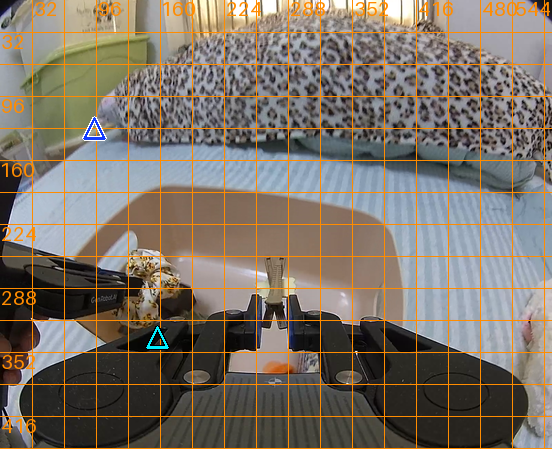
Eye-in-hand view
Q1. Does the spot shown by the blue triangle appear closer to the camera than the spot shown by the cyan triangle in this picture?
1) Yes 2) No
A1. 2

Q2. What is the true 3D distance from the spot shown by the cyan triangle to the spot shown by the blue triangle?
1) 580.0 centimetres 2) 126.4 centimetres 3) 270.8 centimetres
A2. 2

